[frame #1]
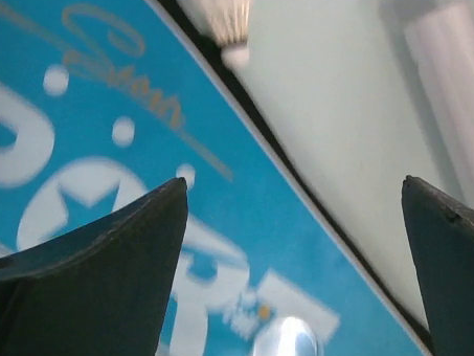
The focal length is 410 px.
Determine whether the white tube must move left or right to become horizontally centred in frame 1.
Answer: left
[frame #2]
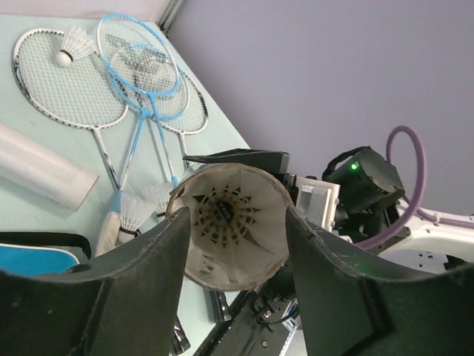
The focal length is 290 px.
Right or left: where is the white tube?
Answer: left
